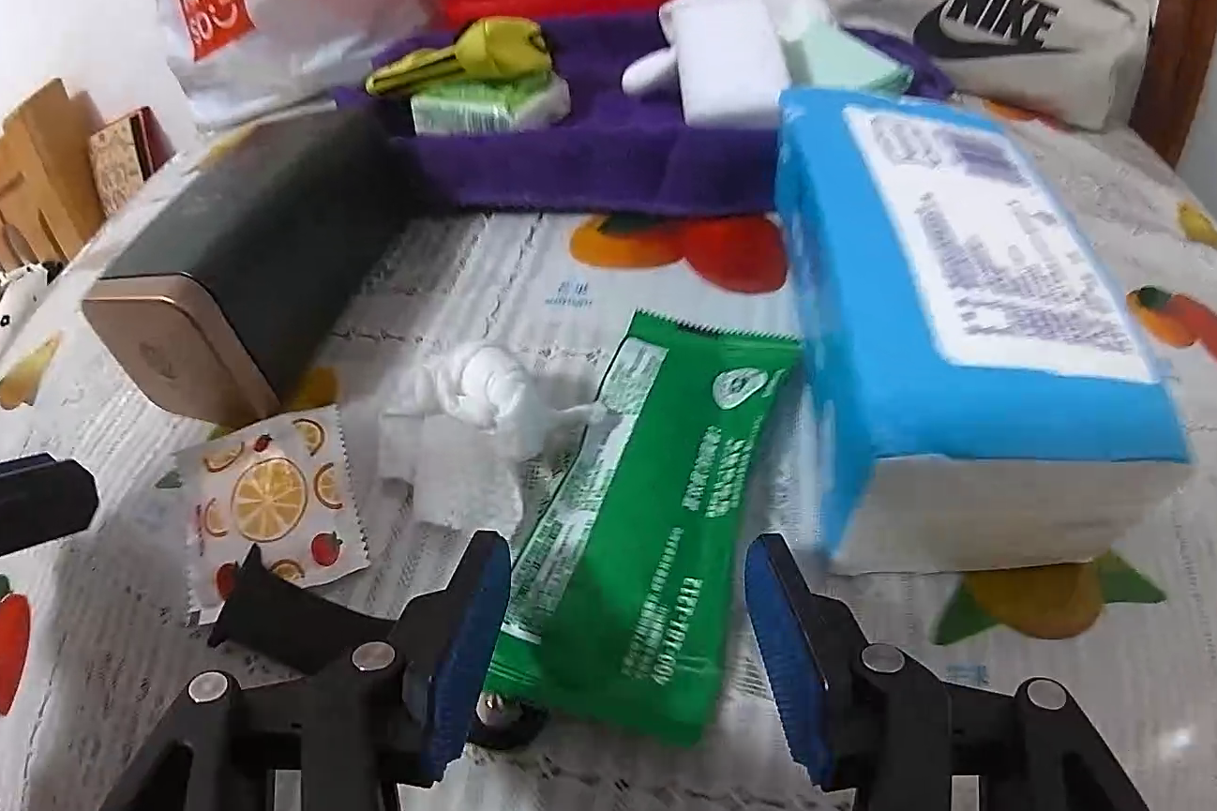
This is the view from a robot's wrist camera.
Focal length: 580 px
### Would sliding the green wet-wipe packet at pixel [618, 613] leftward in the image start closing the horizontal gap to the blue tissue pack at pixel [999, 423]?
no

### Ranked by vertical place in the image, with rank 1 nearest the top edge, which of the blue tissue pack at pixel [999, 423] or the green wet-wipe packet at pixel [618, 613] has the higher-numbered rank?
the green wet-wipe packet

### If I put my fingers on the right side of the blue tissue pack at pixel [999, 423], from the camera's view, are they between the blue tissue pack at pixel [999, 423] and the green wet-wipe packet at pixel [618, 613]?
no

